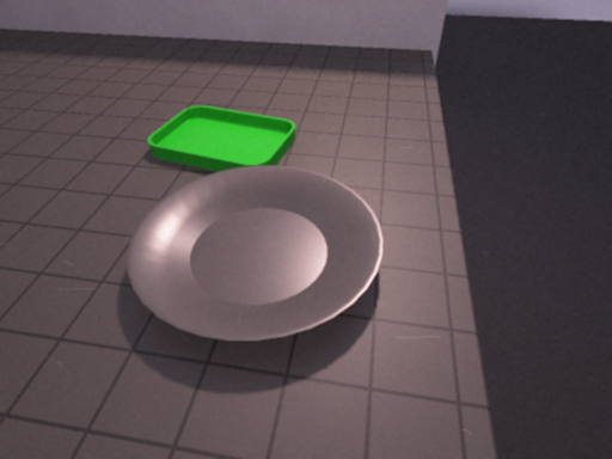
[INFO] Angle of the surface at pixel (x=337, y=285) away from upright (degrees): 63
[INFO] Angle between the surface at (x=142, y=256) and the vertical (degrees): 63
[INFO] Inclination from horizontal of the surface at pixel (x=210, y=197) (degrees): 27
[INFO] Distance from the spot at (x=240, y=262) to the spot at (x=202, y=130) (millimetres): 217
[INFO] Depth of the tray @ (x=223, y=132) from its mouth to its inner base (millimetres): 11
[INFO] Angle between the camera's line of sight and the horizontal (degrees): 42
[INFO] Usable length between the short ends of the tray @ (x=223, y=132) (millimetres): 132
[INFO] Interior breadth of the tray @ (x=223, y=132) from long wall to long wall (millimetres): 93
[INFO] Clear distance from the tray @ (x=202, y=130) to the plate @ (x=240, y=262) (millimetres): 15
